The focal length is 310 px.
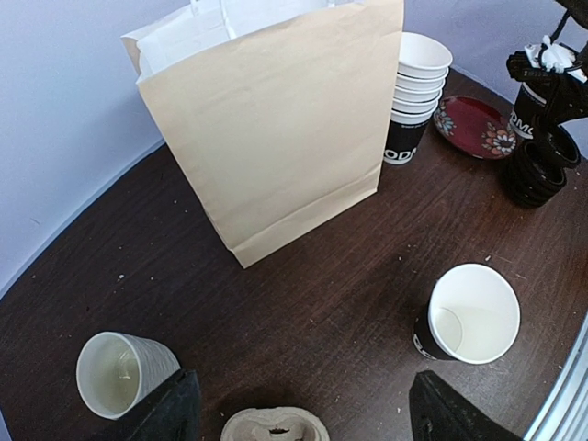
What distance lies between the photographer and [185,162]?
0.207m

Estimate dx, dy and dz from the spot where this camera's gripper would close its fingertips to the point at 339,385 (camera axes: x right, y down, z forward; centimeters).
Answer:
(3.9, 11.6, 21.3)

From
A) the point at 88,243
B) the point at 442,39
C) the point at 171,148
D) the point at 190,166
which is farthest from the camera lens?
the point at 442,39

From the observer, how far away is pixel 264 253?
377 millimetres

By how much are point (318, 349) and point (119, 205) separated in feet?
1.264

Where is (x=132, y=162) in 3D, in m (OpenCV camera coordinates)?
(-0.316, -0.126, 0.508)

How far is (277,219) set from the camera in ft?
1.098

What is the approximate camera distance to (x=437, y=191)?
0.413 m

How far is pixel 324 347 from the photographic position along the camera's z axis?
32.8 centimetres

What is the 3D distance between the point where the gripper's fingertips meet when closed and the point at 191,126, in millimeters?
171

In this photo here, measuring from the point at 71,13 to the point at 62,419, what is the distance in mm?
568

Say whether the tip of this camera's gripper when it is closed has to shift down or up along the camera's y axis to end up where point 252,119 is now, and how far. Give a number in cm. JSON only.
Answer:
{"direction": "up", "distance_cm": 13.2}

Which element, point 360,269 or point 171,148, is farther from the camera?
point 360,269

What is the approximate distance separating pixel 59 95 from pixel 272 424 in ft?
1.705

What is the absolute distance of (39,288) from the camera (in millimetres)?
389

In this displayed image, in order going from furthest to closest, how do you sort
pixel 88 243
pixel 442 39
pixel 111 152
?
1. pixel 442 39
2. pixel 111 152
3. pixel 88 243

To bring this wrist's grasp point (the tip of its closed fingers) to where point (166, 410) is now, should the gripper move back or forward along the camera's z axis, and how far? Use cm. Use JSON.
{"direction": "back", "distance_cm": 2.1}

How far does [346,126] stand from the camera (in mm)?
276

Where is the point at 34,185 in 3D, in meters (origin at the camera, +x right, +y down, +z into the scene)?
(-0.449, -0.075, 0.380)

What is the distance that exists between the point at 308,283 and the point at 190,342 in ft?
0.528

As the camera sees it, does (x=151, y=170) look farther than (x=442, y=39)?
No

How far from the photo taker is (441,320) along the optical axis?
328 mm

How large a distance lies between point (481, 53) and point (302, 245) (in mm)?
592

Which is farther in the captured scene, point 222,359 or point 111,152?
point 111,152

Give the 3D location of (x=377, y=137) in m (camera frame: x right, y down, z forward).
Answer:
(0.081, -0.100, 0.318)

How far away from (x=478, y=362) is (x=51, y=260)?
613 millimetres

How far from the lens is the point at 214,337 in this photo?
0.342 meters
